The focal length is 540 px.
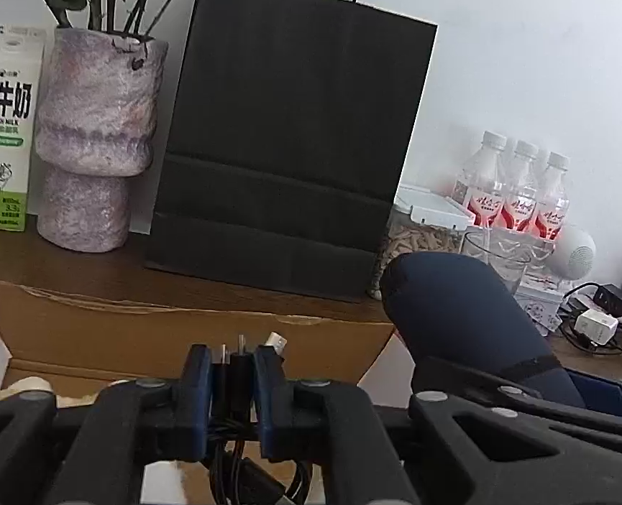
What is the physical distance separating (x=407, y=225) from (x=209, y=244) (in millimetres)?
226

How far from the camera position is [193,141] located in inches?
21.09

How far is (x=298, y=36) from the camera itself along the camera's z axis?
52.5 cm

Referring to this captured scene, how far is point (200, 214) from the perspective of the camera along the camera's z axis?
56.3 cm

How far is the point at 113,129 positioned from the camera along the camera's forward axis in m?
0.505

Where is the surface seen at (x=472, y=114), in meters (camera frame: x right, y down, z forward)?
(0.224, -0.183, 0.692)

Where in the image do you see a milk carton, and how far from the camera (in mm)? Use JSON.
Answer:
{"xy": [5, 138], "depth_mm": 507}

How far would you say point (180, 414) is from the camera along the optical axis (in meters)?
0.093

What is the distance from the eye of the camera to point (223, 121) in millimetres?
536

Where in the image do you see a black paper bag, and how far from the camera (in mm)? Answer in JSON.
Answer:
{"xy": [289, 149], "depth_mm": 559}

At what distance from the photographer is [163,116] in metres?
0.584

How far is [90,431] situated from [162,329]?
30.3 cm

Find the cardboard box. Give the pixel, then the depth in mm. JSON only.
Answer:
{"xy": [167, 321], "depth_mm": 370}

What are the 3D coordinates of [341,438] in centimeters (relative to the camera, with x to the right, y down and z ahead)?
(0.5, 2.9, 8.2)

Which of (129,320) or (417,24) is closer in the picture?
(129,320)

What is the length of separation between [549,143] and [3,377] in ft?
2.429

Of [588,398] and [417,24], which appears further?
[417,24]

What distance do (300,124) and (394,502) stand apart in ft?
1.690

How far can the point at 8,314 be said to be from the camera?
0.332 m

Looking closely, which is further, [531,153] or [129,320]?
[531,153]
